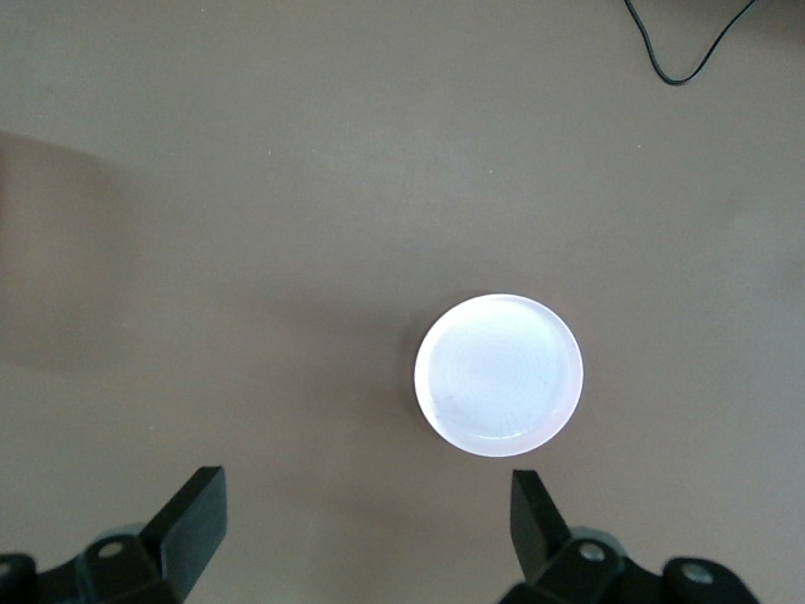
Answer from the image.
**Question:** How wide is the plate, so I know how far to open the claw? Report lengths in cm. Reply in plain English.
**Answer:** 18.6 cm

**Question:** Report the depth value at the plate. Report lengths in cm. Reply in plain English.
**Answer:** The camera is 55.2 cm from the plate.

